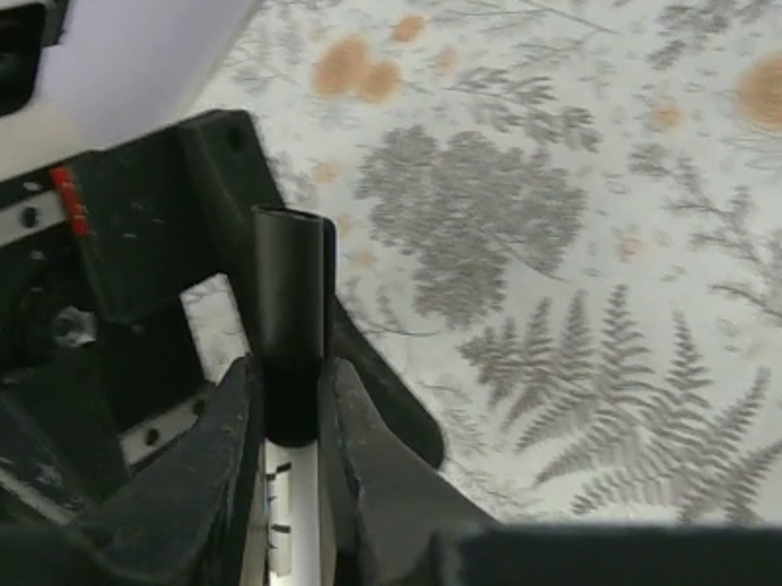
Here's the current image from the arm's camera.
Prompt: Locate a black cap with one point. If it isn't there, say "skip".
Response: (291, 312)

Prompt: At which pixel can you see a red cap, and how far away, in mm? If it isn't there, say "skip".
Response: skip

